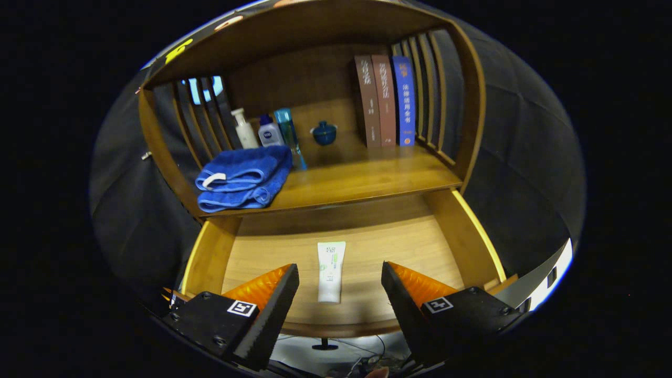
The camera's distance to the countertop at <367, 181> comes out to 29.2 cm.
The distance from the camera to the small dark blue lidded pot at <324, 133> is 40.7 cm.
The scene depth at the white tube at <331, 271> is 26.4 cm.
